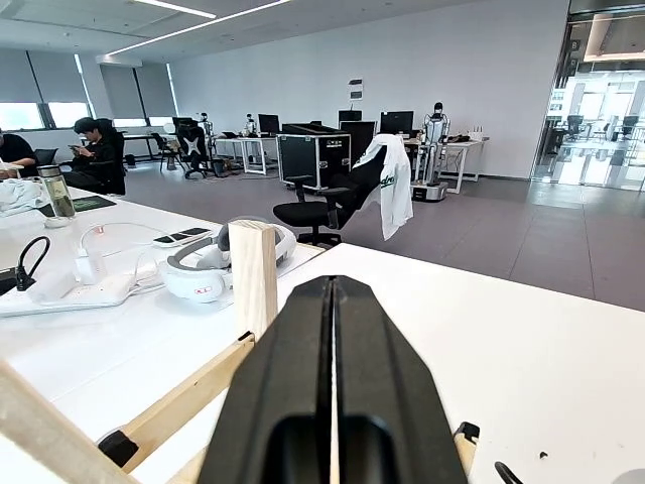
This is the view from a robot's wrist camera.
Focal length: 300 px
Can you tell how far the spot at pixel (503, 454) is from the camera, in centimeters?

29.4 centimeters.

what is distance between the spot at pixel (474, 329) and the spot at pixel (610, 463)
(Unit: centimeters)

Roughly 20.6 centimeters in a straight line.

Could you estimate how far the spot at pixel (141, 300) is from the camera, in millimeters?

Around 519 millimeters.

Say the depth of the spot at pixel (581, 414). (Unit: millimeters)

That's 333 millimeters.

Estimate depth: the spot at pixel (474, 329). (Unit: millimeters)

Estimated at 461 millimeters.

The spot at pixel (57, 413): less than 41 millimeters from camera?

no

